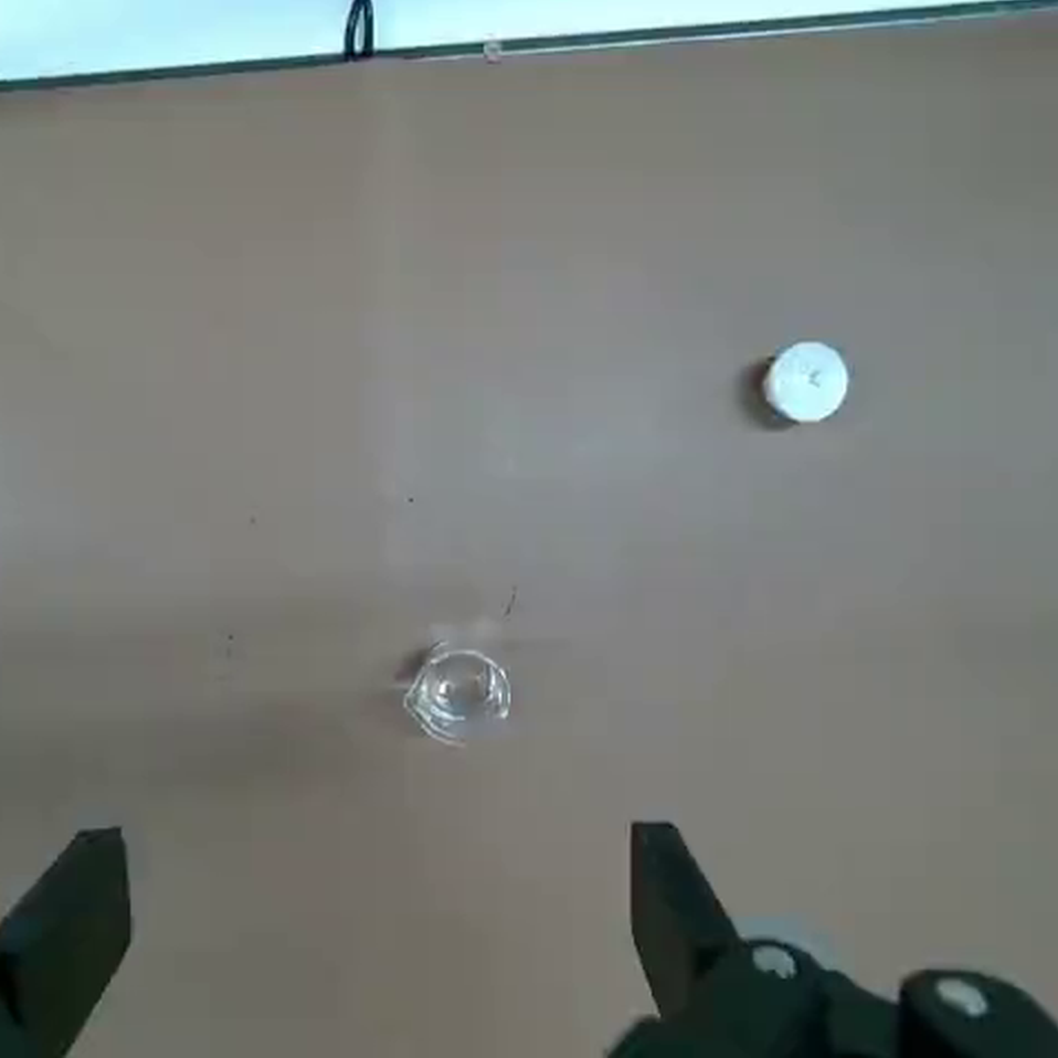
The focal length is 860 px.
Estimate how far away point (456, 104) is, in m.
0.58
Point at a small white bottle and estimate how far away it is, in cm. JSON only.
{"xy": [802, 383], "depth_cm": 55.6}
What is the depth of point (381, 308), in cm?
58.6
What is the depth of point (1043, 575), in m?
0.58
